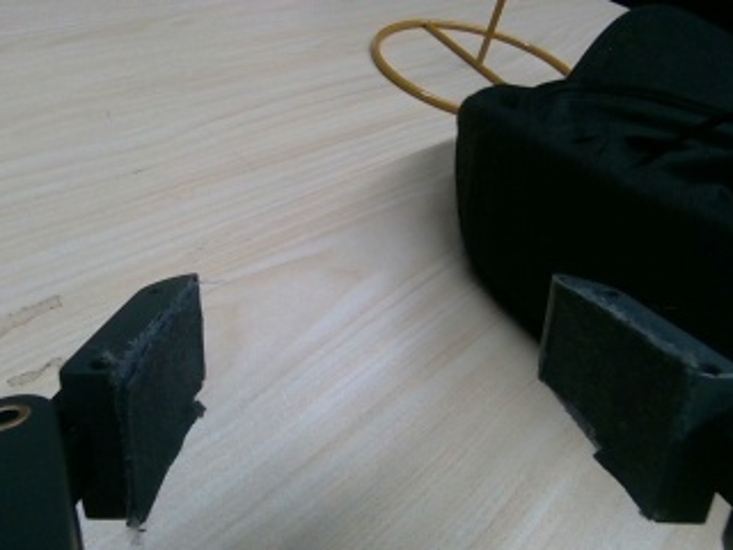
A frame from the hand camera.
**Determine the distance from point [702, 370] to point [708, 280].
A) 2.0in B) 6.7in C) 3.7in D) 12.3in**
C

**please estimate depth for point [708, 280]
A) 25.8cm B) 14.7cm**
B

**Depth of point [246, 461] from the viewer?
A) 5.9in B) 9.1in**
A

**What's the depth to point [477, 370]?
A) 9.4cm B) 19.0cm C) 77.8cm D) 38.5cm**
B

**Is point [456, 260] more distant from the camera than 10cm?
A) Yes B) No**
A

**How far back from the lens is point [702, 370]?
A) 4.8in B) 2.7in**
B

